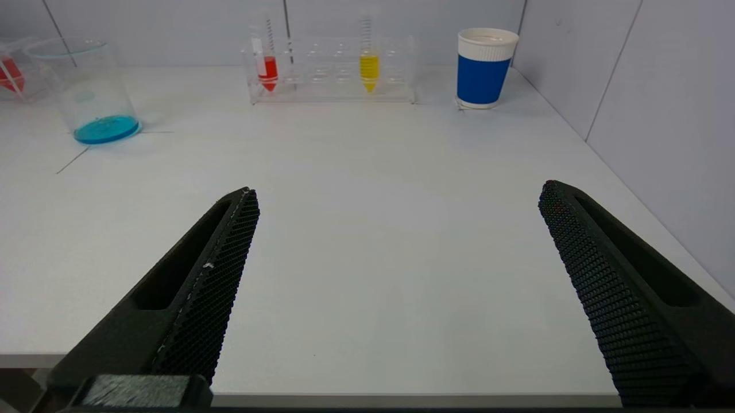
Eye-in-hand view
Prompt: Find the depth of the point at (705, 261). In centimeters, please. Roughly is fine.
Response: 28 centimeters

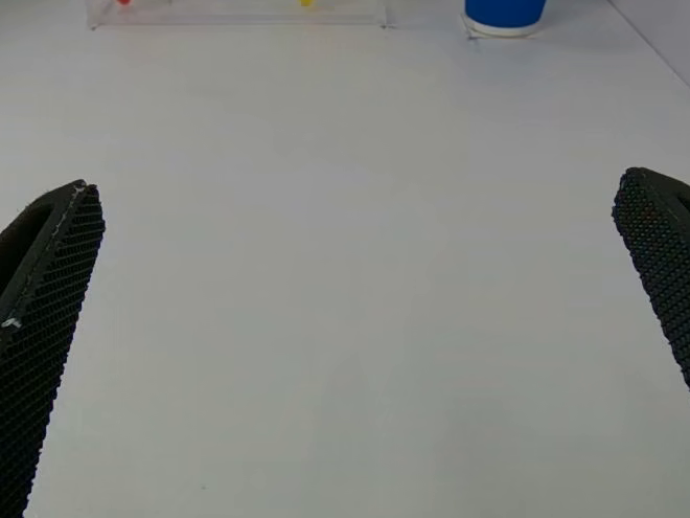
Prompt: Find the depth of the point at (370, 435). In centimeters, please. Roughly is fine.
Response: 25 centimeters

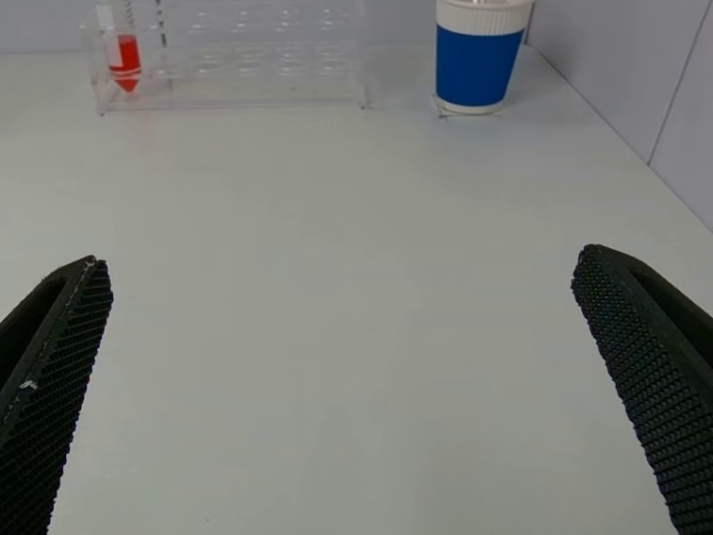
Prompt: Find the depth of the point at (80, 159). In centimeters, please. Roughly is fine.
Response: 46 centimeters

